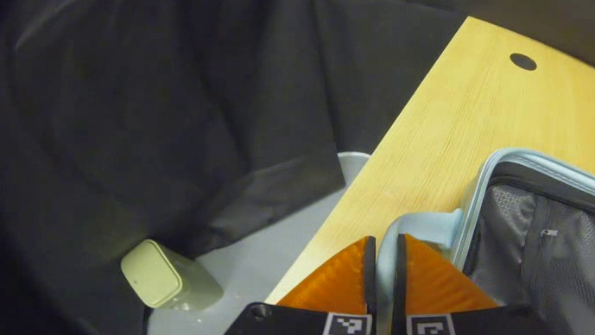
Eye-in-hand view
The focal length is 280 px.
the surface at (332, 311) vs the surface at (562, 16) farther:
The surface at (562, 16).
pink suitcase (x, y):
No pink suitcase in view.
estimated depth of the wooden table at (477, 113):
255 mm.
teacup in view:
NO.
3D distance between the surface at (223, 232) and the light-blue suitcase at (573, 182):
880 mm.
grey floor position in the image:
(245, 269)
